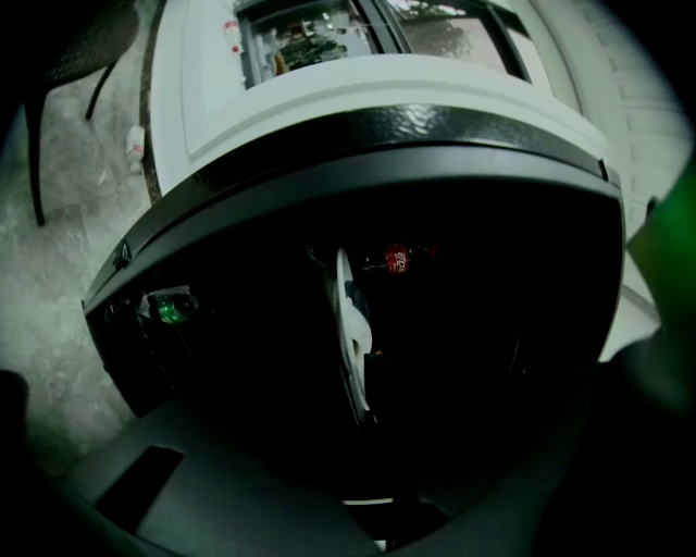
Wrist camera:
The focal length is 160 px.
Report the point-to-point distance between the point at <422, 150> and the point at <461, 175>. I need it in inches. Number only.
=> 0.6
Quick one: depth of the point at <429, 150> (inches)? Number only.
=> 1.8
Can you tell how far the point at <473, 163> is from the camera (inches)? Number only.
=> 1.8
What distance separates the point at <344, 153> from the point at <375, 173> (inches)? Number only.
=> 0.5
What's the distance from my viewpoint to the point at <337, 177> (inches)? Number only.
=> 1.8
From the camera, how far is the point at <422, 150> (inches)? Number only.
=> 1.8
Distance of the point at <461, 175> from the lens (inches)? Number only.
=> 1.8
